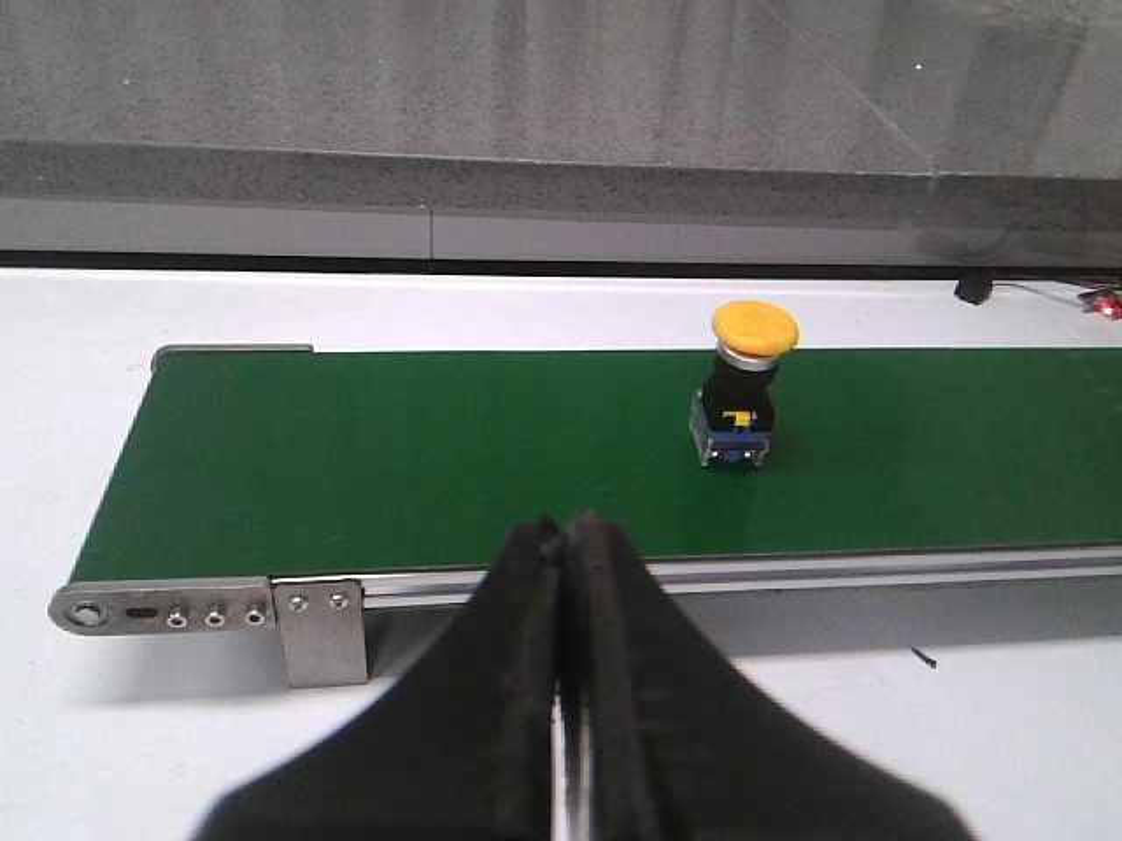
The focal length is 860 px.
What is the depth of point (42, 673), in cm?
37.2
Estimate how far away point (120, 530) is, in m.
0.350
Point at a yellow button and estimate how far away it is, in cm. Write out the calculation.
Location: (754, 328)
Edges: (714, 329), (798, 329)
Apparent span = 798 - 714 = 84 px
Real span ~ 3.6 cm
Distance = focal length * real span / apparent span = 860 * 3.6 / 84 = 36.9 cm
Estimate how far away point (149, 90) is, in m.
0.639
